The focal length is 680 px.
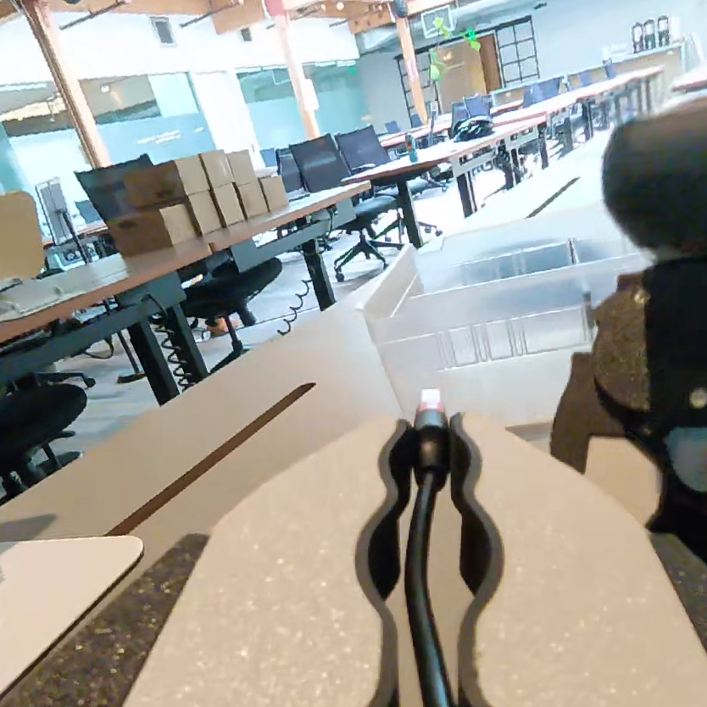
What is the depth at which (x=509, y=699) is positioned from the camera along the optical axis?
64 millimetres

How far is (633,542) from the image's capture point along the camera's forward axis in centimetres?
8.5

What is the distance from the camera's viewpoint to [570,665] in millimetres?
68

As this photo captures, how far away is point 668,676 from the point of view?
0.065 meters

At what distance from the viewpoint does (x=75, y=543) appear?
46.8 cm

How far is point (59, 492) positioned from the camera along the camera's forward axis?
1.894 ft

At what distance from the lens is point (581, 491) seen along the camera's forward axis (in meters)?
0.097

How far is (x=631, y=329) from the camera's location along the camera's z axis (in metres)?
0.230

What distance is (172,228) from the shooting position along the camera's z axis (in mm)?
2768
